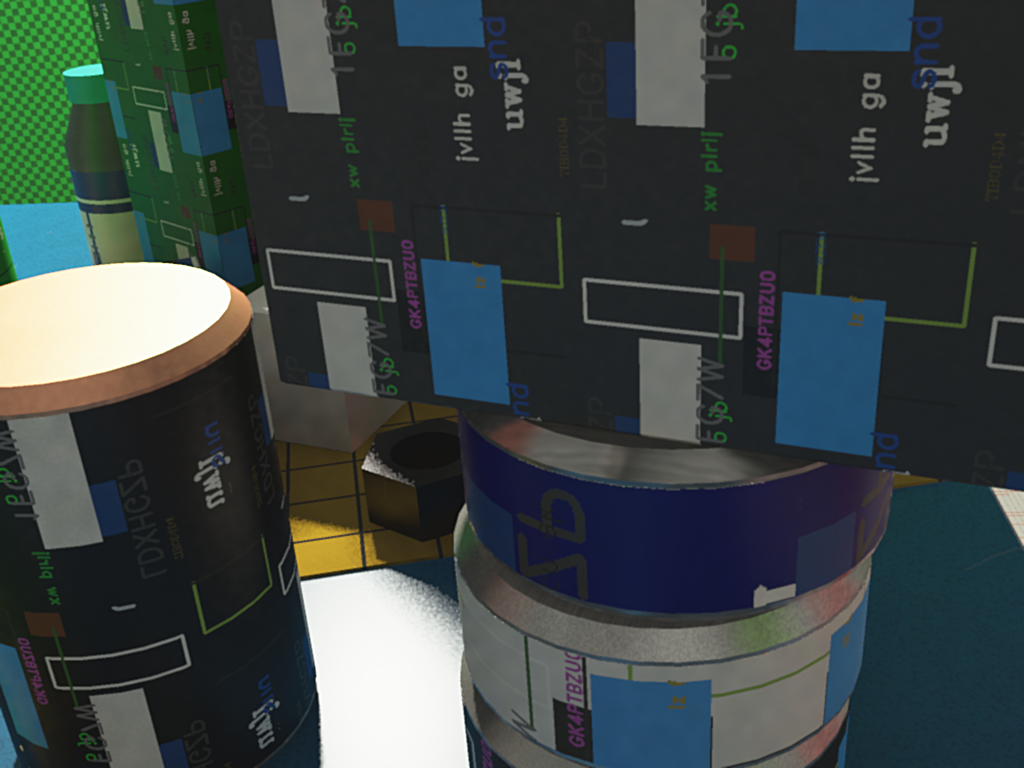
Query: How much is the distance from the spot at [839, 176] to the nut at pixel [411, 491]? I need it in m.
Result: approximately 0.209m
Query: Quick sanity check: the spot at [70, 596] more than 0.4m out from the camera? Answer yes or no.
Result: no
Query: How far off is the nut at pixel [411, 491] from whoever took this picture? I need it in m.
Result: approximately 0.338m
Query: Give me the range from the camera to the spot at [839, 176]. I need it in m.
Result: approximately 0.154m
